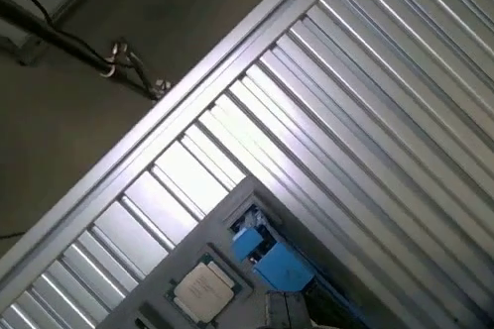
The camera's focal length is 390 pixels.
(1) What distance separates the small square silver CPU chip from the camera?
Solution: That's 336 millimetres.
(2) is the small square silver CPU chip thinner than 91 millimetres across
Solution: yes
